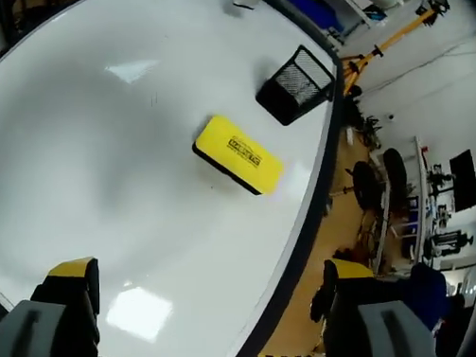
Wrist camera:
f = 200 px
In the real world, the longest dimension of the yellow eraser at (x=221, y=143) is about 0.109 metres.
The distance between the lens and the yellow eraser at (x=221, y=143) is 0.223 metres.
